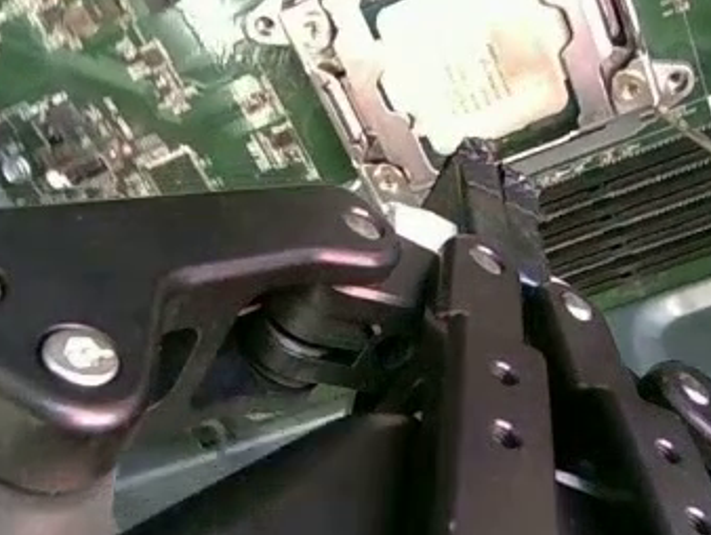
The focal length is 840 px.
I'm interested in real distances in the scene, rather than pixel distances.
The distance from the spot at (85, 264) to the spot at (306, 422) is 20.8cm.
Between the spot at (108, 186) and the spot at (430, 439), the greater distance from the camera belongs to the spot at (108, 186).
Comparing the spot at (306, 422) and the spot at (85, 264), the more distant object is the spot at (306, 422).
The real-world distance between the spot at (430, 439) and the spot at (501, 338) is approximately 2.2cm.
Taking depth into account, the spot at (392, 340) and the spot at (108, 186) are 16.0cm apart.
The distance between the lens and the spot at (436, 163) is 22.7cm.
From where the picture was taken, the spot at (501, 338) is about 9.9cm away.
The depth of the spot at (392, 340) is 11.3cm.
